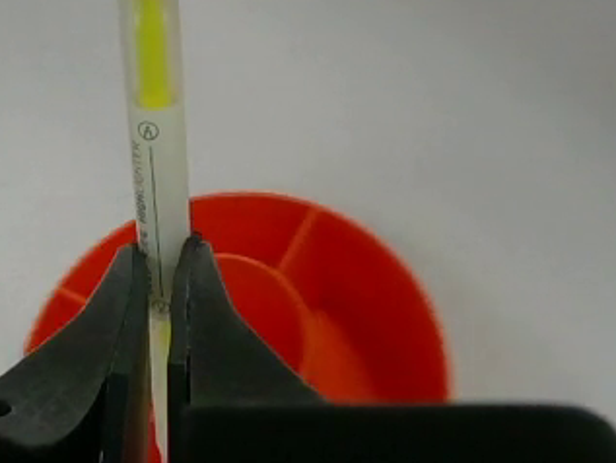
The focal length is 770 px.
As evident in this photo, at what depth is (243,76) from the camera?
465 mm

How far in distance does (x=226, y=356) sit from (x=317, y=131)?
35.5 cm

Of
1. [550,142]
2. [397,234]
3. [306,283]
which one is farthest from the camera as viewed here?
[550,142]

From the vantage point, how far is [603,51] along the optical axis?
456 mm

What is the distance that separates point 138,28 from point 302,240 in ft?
0.601

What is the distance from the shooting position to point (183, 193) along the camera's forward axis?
0.130 meters

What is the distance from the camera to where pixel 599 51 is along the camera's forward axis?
457 millimetres

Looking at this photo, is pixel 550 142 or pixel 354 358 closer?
pixel 354 358

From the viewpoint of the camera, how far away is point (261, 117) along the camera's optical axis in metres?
0.446

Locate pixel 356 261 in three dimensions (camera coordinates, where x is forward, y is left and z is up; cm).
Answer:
(29.3, -1.7, -1.1)

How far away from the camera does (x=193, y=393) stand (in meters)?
0.079

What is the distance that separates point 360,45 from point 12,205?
0.230 meters

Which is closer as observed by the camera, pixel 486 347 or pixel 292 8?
pixel 486 347

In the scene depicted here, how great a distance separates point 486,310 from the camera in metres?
0.373

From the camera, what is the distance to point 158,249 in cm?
13.3

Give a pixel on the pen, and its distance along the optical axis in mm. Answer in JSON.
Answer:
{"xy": [140, 41], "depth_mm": 112}

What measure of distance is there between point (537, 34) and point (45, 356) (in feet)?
1.423

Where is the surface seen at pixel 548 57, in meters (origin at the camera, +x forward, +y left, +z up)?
(0.457, -0.137, 0.101)
